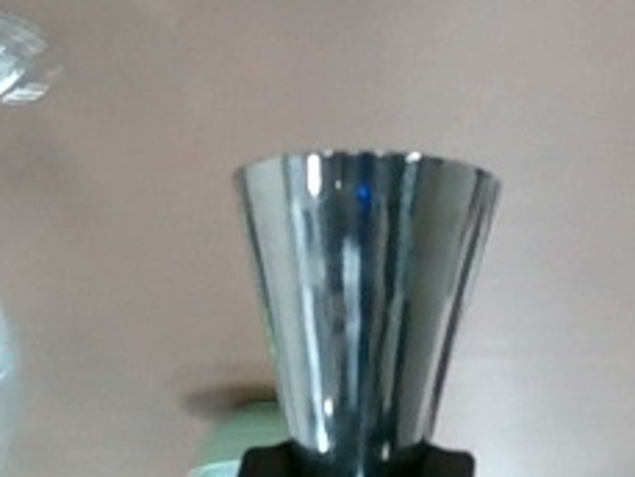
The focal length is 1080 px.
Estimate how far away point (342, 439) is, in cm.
14.7
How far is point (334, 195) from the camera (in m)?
0.147
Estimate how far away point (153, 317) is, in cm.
72.0
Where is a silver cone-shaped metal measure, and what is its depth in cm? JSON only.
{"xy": [367, 239], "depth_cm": 14.7}
